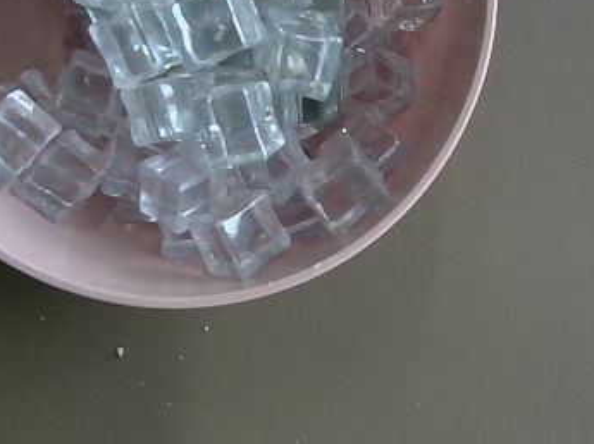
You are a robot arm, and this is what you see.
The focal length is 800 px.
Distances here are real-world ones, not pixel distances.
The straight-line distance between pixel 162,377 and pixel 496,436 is 146 millimetres.
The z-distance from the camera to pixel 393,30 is 297 millimetres.
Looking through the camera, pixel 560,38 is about 340 millimetres away.
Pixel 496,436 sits 341 millimetres from the camera.
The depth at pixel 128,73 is 258 millimetres.
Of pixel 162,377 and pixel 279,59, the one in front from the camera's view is pixel 279,59.
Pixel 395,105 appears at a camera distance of 300 millimetres.
